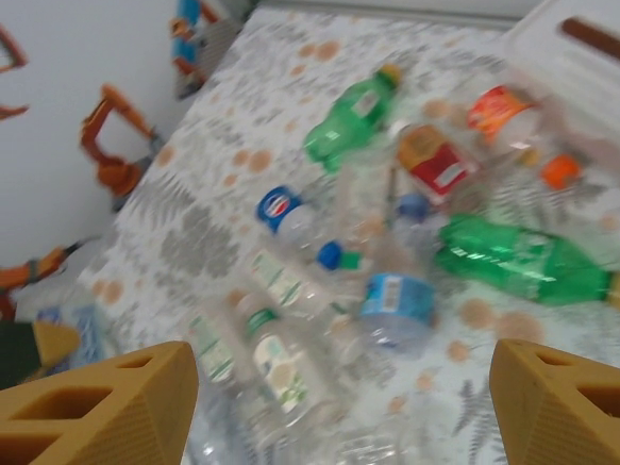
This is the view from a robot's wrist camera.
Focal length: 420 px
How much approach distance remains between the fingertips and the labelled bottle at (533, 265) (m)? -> 0.213 metres
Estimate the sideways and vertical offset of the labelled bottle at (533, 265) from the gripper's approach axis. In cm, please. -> right: 15.4 centimetres / down: 11.8 centimetres
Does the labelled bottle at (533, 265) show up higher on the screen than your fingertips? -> yes
